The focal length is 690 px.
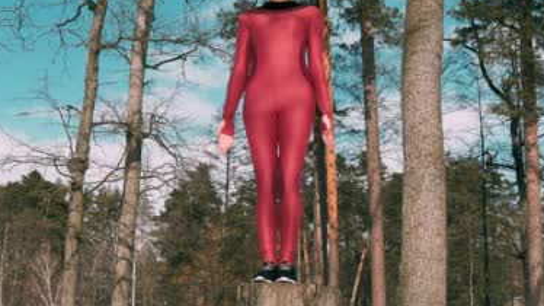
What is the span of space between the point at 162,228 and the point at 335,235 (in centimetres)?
2503

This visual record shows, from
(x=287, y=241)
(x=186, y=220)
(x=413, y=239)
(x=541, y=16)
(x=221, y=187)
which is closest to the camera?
(x=287, y=241)

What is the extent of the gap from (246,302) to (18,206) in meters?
40.7

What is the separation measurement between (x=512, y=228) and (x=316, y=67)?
21.6m

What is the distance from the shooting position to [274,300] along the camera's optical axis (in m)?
3.88

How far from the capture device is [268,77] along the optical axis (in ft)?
14.2

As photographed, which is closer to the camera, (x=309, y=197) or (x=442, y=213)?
(x=442, y=213)

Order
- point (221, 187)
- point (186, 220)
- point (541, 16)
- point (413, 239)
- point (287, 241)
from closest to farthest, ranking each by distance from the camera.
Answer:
point (287, 241)
point (413, 239)
point (541, 16)
point (221, 187)
point (186, 220)

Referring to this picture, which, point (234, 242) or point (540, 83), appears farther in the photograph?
point (234, 242)

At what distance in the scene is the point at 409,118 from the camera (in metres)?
6.22

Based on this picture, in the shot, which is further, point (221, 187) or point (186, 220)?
point (186, 220)

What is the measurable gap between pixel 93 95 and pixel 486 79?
11.6 metres

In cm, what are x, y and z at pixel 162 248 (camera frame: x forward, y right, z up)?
(3725, -586, -506)

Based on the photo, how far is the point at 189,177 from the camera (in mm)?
11063

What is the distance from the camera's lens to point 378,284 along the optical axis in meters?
16.2

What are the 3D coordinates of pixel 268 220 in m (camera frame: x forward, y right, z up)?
(4.29, -0.02, -0.41)

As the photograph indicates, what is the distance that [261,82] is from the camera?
434 cm

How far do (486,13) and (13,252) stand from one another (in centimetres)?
2888

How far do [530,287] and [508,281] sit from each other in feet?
96.4

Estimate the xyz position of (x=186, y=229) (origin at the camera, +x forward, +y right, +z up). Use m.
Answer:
(35.34, -4.31, -3.85)

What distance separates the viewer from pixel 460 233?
34559 mm

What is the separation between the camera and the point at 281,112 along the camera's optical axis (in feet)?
14.0

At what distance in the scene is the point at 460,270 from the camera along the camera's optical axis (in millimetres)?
39907
